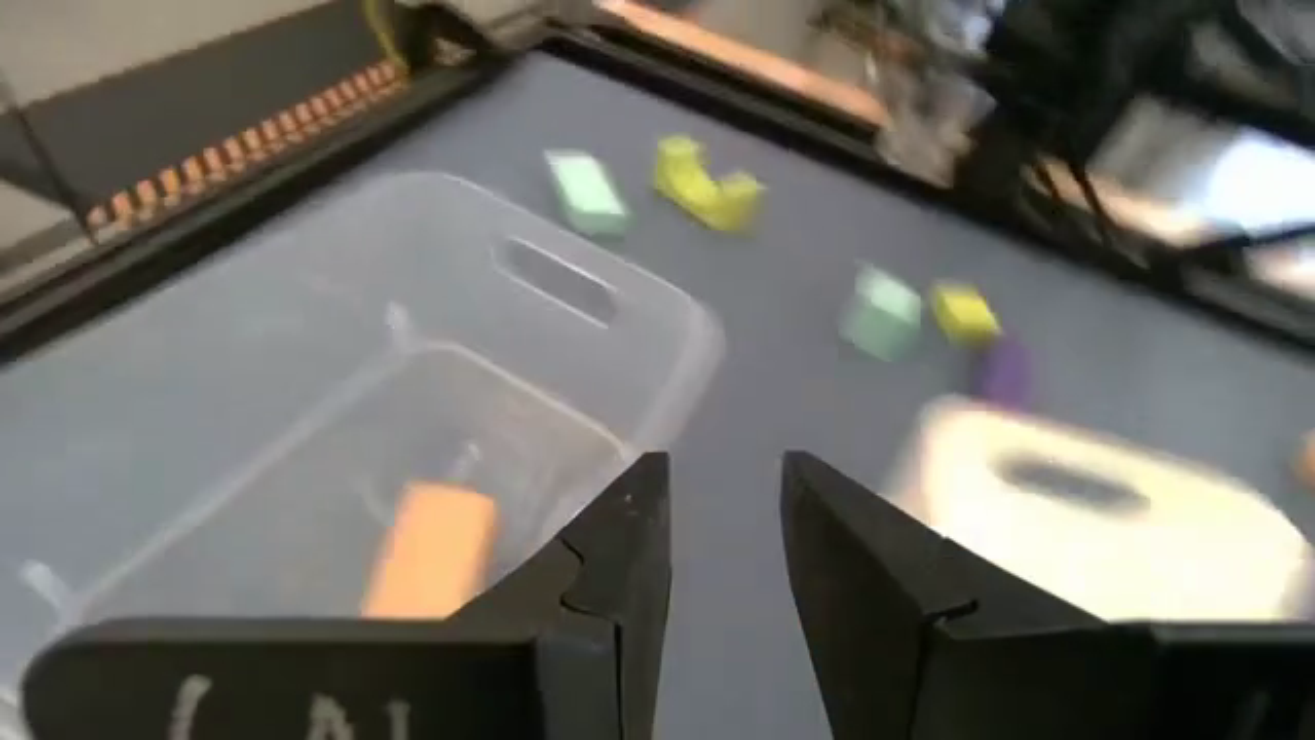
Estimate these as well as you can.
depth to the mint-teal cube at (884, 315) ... 356 mm
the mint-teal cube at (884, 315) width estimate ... 40 mm
